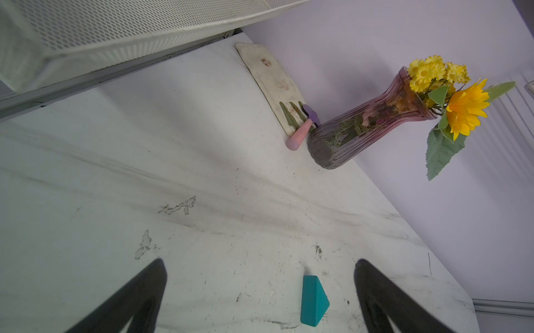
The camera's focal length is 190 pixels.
Lateral offset, tool tip to the teal triangle?
Answer:
7.6 cm right
how far till the fingertips are even with the teal triangle
Answer:
9.8 cm
